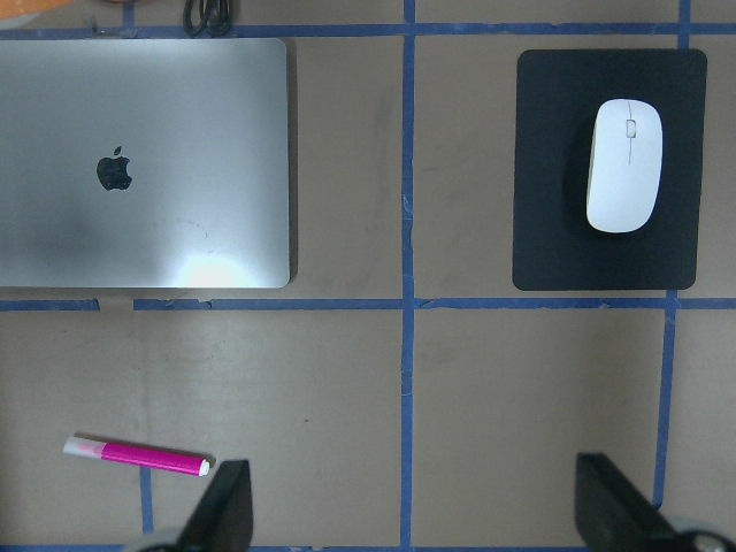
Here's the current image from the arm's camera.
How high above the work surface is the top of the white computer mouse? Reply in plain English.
Its top is 2.5 centimetres up.
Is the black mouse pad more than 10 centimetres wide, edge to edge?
yes
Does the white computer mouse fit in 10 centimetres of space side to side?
yes
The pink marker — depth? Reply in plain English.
Approximately 49.0 centimetres.
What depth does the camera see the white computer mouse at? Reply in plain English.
That's 43.9 centimetres.
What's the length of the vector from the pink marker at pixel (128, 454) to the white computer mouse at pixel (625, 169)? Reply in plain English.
Just about 50.1 centimetres.
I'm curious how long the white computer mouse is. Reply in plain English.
Around 11.1 centimetres long.
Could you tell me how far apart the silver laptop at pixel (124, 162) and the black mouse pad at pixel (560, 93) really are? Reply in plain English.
roughly 37.8 centimetres
